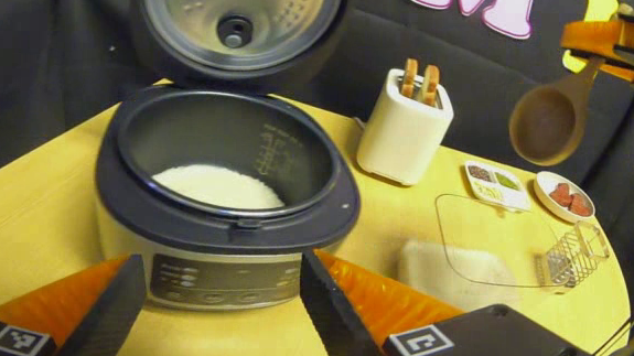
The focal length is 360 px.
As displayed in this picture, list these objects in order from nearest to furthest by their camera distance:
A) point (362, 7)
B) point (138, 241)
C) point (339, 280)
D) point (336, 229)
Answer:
point (339, 280) < point (138, 241) < point (336, 229) < point (362, 7)

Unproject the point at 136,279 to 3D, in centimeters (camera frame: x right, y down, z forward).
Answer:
(-7.0, 5.2, 12.8)

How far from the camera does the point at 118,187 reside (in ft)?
0.746

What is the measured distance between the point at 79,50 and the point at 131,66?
0.167 m

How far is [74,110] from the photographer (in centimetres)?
84.1

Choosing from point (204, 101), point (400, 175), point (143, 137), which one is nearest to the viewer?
point (143, 137)

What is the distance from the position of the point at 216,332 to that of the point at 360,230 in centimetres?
26.3

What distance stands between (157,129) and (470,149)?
0.819 meters

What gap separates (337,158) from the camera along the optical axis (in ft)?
1.099

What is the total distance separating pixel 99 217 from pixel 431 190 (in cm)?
56.1

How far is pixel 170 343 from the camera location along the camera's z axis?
0.884 ft

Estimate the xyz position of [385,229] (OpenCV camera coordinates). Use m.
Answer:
(0.104, 0.090, 0.519)

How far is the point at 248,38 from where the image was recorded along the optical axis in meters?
0.349

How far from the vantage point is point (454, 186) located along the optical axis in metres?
0.680

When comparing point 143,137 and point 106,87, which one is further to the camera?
point 106,87

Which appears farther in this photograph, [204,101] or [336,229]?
[204,101]

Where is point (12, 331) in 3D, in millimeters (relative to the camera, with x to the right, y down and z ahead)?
(-74, 56, 61)

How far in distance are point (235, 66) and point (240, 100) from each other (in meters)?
0.046

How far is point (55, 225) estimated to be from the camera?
318 mm

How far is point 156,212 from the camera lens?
224 mm

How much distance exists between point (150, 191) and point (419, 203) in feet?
1.556

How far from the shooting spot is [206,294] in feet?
0.840

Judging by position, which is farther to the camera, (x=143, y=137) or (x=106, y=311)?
(x=143, y=137)
